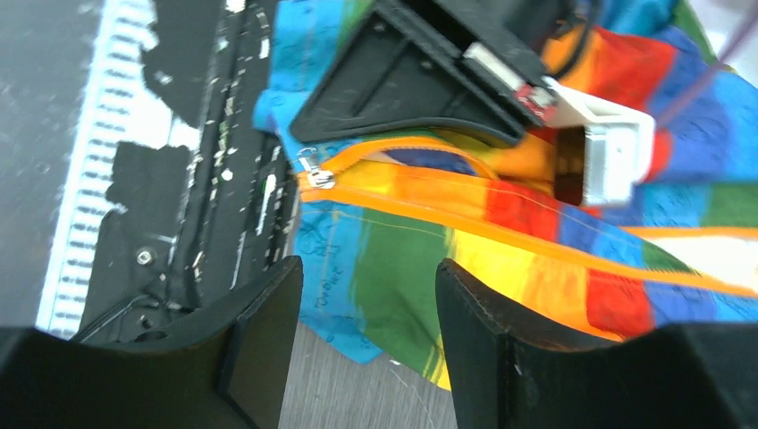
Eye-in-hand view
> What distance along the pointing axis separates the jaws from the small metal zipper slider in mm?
73 mm
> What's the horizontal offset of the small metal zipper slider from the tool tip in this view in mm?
26 mm to the left
